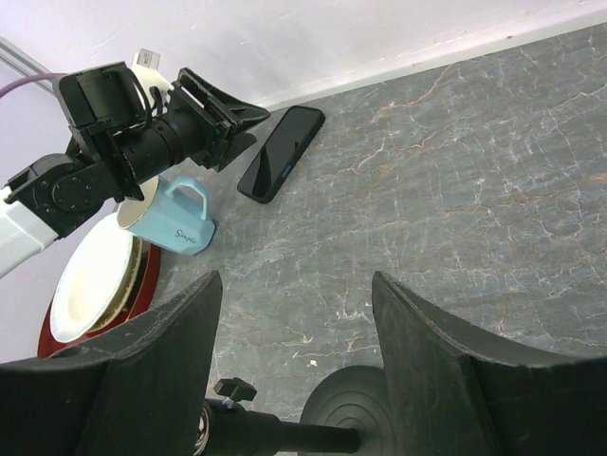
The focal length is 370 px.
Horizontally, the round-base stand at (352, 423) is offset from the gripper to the right.
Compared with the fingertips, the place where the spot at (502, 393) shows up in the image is lower.
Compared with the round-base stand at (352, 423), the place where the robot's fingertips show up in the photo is higher.
